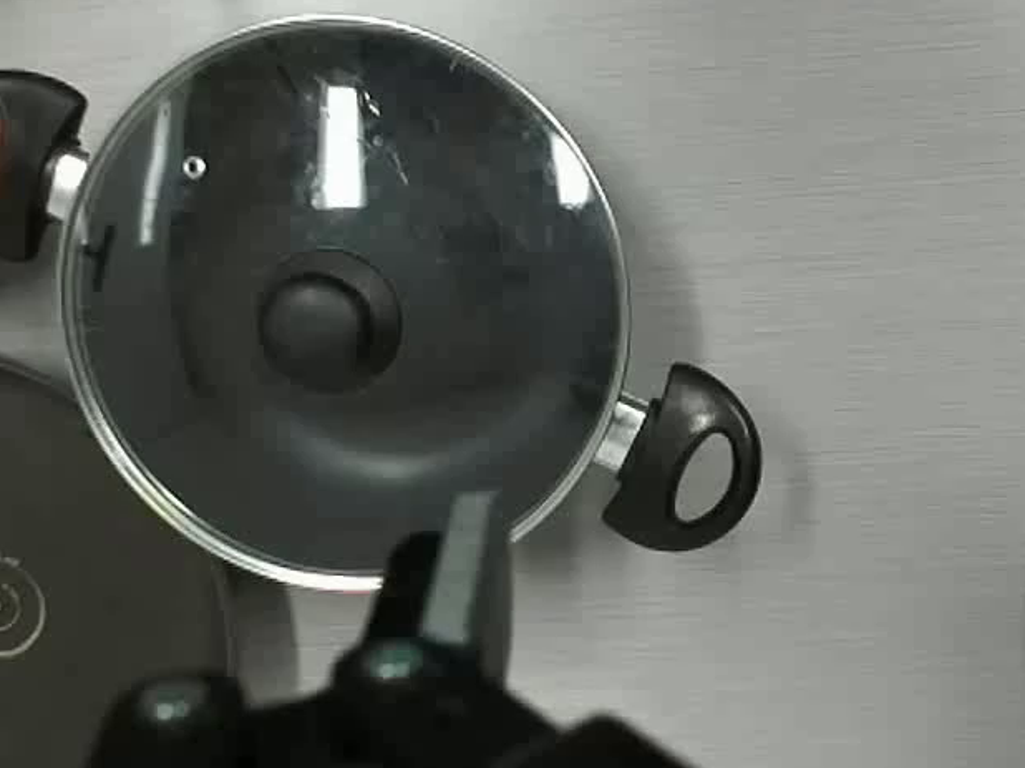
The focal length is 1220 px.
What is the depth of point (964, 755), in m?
0.665
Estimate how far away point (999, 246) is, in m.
0.602
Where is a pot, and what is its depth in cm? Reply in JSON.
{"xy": [339, 262], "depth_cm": 47.8}
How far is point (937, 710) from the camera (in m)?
0.660
